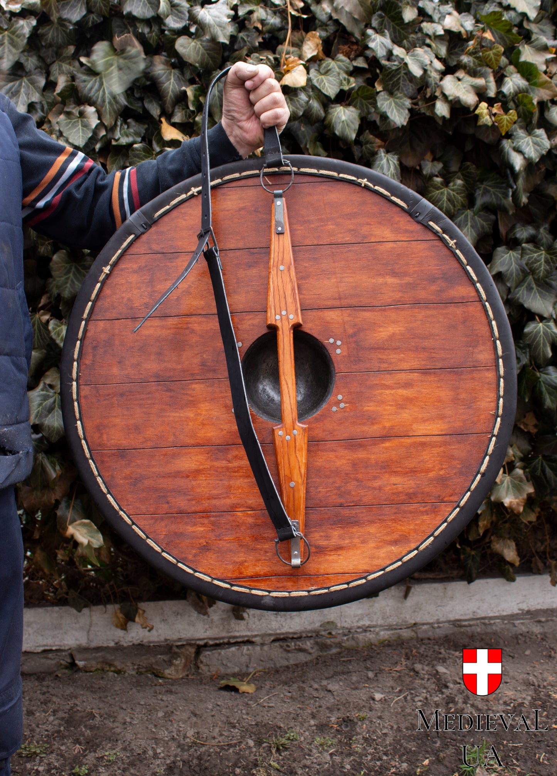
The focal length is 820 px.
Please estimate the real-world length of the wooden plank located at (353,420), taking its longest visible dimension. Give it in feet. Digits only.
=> 2.1
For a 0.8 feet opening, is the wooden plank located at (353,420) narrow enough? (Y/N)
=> Y
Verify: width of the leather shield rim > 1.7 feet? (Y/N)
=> Y
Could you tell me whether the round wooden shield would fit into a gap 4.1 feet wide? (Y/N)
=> Y
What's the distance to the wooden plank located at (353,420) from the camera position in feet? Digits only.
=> 4.2
